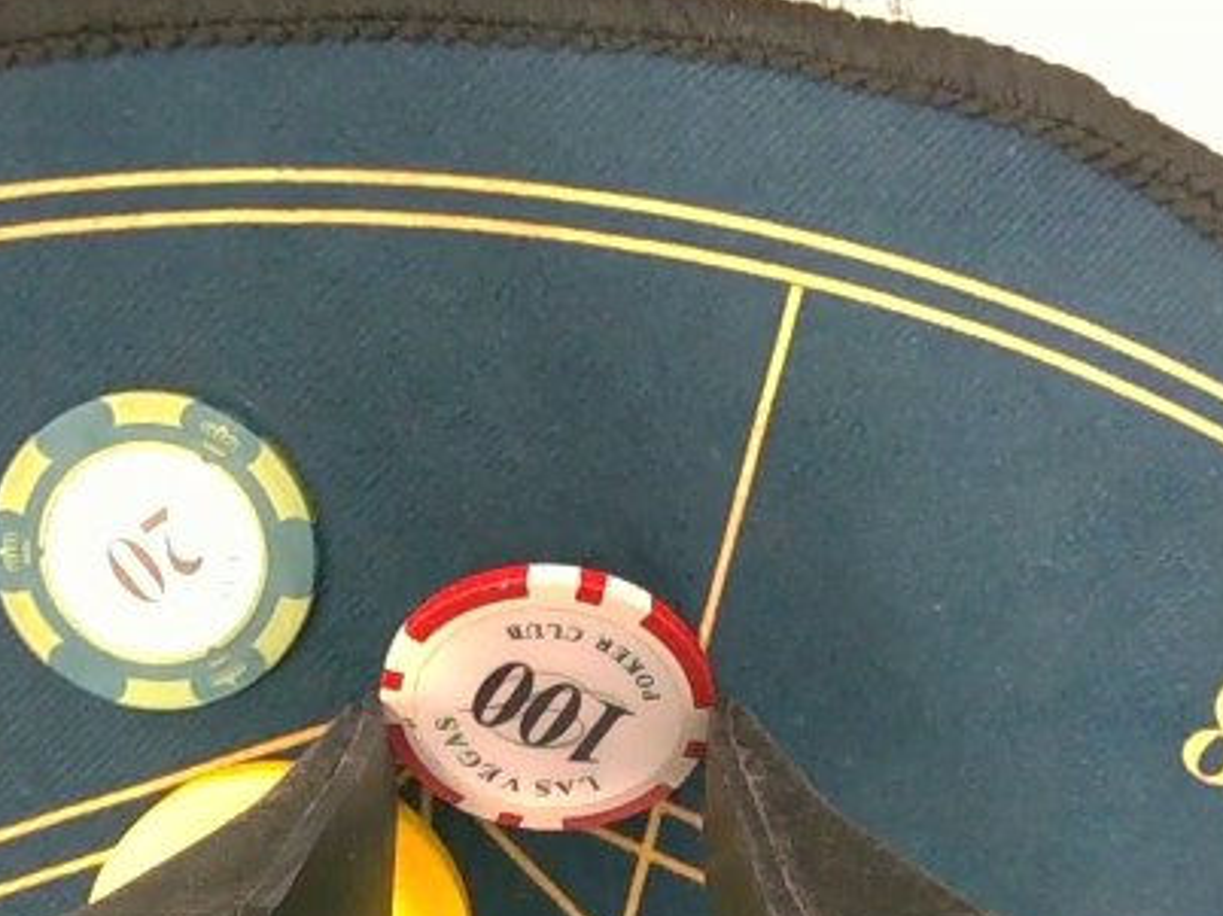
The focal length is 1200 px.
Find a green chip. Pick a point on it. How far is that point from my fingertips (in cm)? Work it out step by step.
Where the fingertips would meet: pixel (562, 734), depth ≈ 14.9 cm
Green chip: pixel (150, 524), depth ≈ 14.8 cm
Forward = object depth − fingertip depth = 14.8 − 14.9 = -0.1 cm
Right of the fingertips ≈ -5.1 cm
Down from the fingertips ≈ -2.6 cm
Total distance = √(forward² + right² + down²) = √((-0.1)² + (-5.1)² + (-2.6)²) = 5.7 cm
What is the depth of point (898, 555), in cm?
15.4
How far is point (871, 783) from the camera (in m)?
0.16
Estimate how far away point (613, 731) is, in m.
0.14
